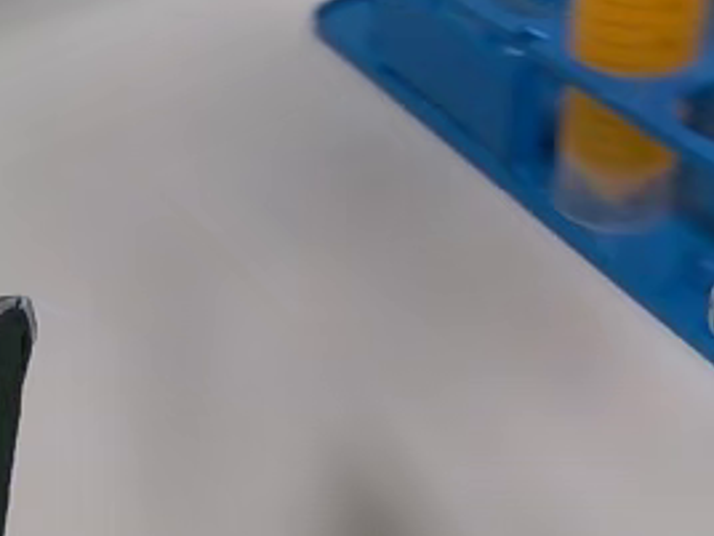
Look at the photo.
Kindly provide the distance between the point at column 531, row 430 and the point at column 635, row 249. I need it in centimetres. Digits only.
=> 5.9
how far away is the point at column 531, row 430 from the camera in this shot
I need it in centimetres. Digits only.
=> 21.0
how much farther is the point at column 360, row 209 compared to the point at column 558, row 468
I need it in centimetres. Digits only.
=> 7.2
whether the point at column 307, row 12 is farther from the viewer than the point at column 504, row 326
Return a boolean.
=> True
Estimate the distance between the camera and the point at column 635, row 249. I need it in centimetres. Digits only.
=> 24.7
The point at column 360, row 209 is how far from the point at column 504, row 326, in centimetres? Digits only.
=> 5.7
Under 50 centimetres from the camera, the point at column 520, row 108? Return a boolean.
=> True
